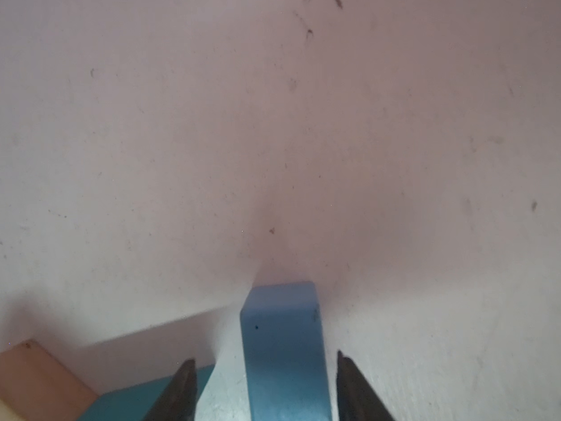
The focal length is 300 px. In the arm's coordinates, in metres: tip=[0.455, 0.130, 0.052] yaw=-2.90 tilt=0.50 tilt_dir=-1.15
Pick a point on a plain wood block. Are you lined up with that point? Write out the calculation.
Plain wood block: at (17, 399)
Spot straight below the gripper: (281, 326)
Error right in the image ~ -0.104 m
Error up in the image ~ -0.023 m
Image right, in the arm's axes = (cos(yaw), sin(yaw)) = (cos(-2.90), sin(-2.90)) = (-0.971, -0.239)
Image up, in the arm's axes = (-sin(yaw), cos(yaw)) = (0.239, -0.971)
Move = error right * image right + error up * image up = -0.104 * (-0.971, -0.239) + (-0.023) * (0.239, -0.971) = (0.095, 0.047) m
New position = tip + move = (0.455, 0.130) + (0.095, 0.047) = (0.550, 0.177) m
Distance to move = sqrt(0.095**2 + 0.047**2) = 0.106 m
Lined up (within 0.02 m)? 0.106 >= 0.02, so no
